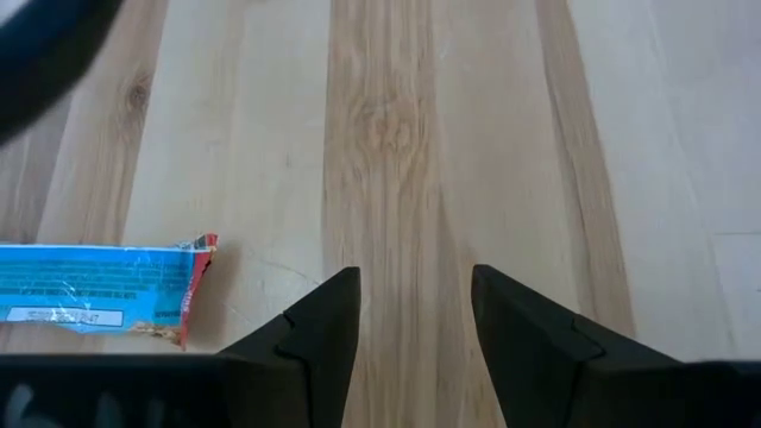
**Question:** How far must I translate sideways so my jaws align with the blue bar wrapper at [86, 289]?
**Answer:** Left 0.119 m.

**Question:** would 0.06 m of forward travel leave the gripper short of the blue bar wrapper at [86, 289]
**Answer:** No.

